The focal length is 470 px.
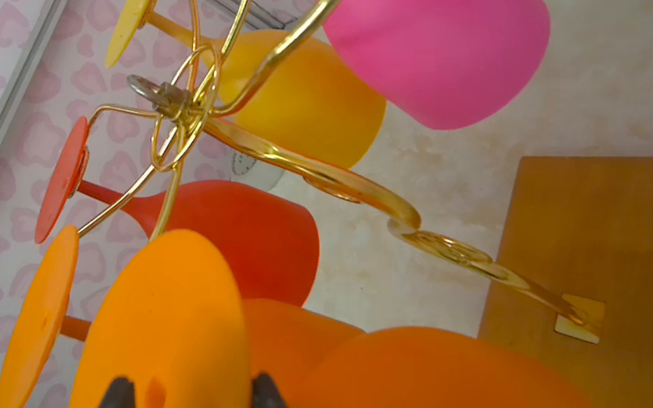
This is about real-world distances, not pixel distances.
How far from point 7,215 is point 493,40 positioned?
72.1cm

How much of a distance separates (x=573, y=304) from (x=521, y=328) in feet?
0.121

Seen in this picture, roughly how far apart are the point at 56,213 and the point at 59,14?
590 millimetres

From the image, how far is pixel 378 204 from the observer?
0.744 feet

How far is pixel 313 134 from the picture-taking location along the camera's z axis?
0.303 m

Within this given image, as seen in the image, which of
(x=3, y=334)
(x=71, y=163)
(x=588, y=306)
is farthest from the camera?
(x=3, y=334)

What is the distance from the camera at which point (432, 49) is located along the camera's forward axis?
23.1 centimetres

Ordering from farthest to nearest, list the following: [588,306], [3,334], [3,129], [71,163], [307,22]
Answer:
[3,334]
[3,129]
[588,306]
[71,163]
[307,22]

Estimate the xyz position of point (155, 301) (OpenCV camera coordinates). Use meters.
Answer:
(-0.039, 0.021, 0.106)

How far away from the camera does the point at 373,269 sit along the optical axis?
0.535 m

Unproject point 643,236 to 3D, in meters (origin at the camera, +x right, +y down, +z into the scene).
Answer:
(0.185, 0.014, 0.368)

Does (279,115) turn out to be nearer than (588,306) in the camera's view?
Yes

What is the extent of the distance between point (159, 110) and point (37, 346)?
103 millimetres

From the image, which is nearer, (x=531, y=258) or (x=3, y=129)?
(x=531, y=258)

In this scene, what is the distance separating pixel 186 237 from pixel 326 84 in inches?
7.89

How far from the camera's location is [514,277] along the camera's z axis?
33.8cm

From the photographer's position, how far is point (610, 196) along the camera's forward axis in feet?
1.270

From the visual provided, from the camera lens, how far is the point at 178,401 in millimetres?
87

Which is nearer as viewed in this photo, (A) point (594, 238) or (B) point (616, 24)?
(A) point (594, 238)

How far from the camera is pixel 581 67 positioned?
0.455 metres

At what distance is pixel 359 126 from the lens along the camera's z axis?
31.0cm

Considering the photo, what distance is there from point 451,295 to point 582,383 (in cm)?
11.7

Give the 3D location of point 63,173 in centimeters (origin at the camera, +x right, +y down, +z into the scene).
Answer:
(-15.7, -1.5, 25.4)
